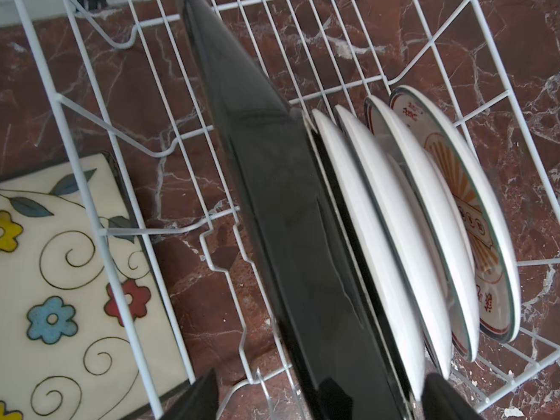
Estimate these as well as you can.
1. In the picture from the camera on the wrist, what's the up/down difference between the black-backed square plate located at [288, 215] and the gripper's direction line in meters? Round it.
up: 0.05
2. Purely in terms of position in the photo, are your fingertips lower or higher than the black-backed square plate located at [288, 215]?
lower
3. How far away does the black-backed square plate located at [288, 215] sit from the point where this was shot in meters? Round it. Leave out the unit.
0.09
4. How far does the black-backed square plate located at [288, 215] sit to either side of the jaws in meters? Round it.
left: 0.01
